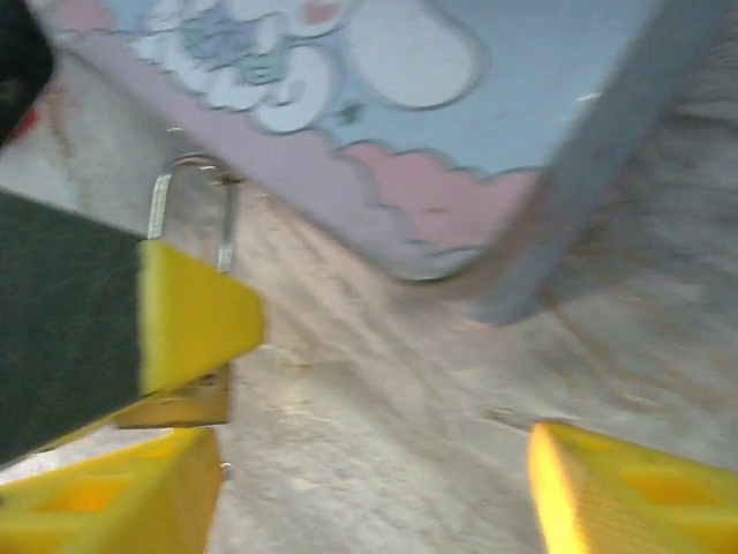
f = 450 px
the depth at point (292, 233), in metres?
0.178 metres
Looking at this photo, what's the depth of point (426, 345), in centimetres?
14.6 centimetres
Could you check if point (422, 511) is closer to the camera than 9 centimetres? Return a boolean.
False
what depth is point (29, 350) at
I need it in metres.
0.085 metres
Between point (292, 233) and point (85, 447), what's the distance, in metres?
0.131 metres
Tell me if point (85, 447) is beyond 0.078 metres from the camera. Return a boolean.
True
